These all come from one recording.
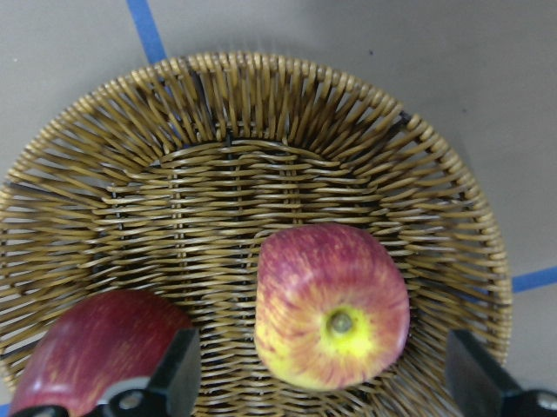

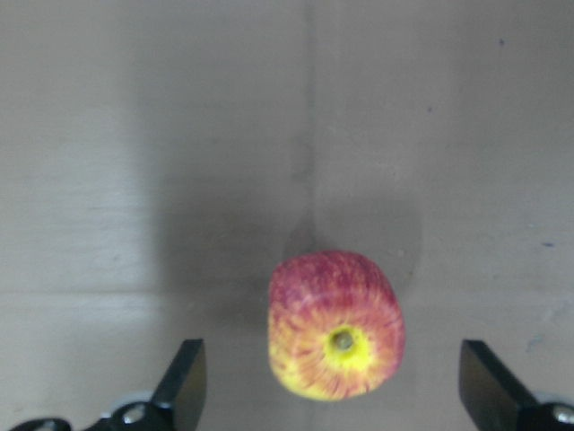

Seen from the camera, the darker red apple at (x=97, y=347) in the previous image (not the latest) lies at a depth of 18cm.
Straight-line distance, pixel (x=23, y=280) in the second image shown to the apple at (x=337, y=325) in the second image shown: 18cm.
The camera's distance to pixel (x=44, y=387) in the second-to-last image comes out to 17cm.
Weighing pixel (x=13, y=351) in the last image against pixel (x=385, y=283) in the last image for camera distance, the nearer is pixel (x=385, y=283) in the last image.
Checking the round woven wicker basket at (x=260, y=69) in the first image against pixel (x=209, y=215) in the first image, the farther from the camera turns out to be pixel (x=209, y=215) in the first image.
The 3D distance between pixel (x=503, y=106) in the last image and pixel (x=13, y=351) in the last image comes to 31cm.
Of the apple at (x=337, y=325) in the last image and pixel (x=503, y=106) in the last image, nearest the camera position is the apple at (x=337, y=325) in the last image.
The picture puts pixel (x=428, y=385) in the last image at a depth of 26cm.
